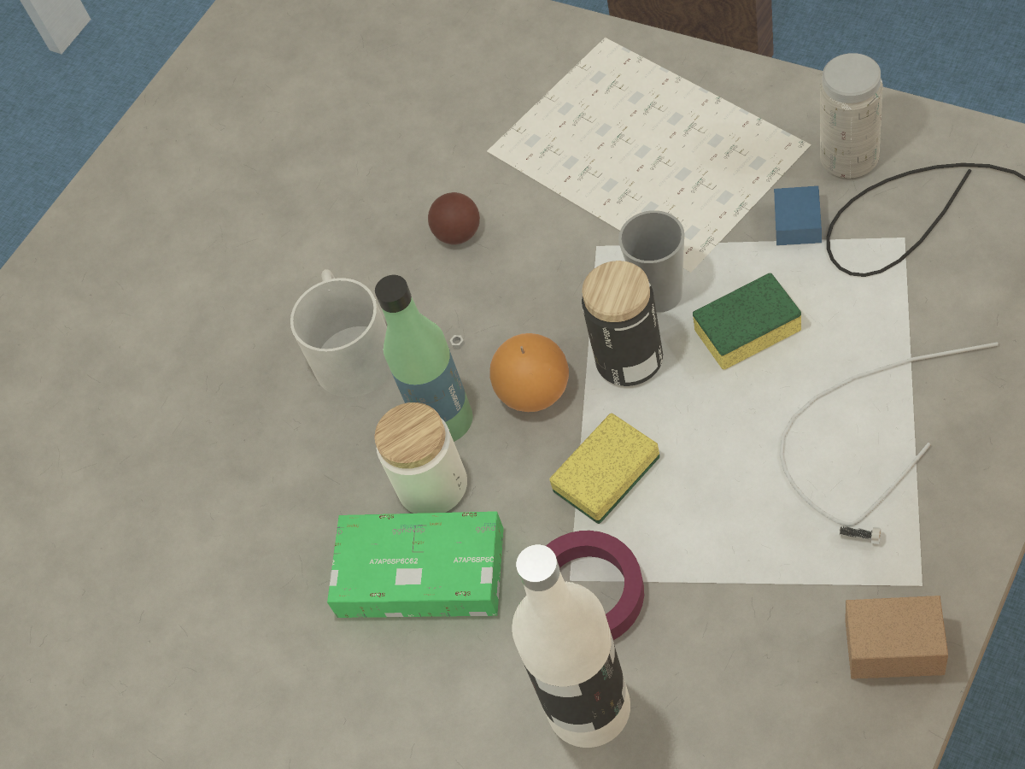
Tell me if the jar @ column 622, row 323 is beyond 2 m from the camera. True or false?
False.
Tell me if the box @ column 417, row 565 is beyond 3 m from the camera. True or false?
False.
Tell me if the ball @ column 453, row 218 is beyond 0.8 m from the camera. True or false?
True.
